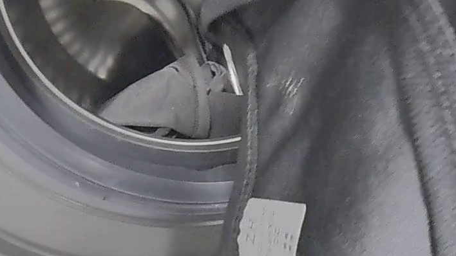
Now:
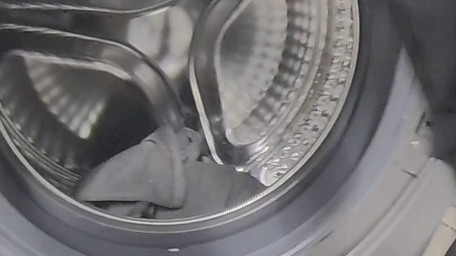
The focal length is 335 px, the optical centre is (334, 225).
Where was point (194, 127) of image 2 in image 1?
[218, 60]
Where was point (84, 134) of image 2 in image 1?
[101, 75]
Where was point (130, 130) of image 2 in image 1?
[149, 67]
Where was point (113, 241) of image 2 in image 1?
[130, 158]
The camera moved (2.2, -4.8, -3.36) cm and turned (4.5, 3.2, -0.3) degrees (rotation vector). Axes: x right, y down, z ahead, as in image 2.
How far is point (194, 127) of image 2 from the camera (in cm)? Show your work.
Same point in image 1: (218, 60)
Lens distortion: too large to triangulate
Estimated depth ≈ 46.6 cm
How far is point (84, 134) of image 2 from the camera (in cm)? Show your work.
Same point in image 1: (101, 75)
Lens distortion: too large to triangulate
Estimated depth ≈ 40.7 cm
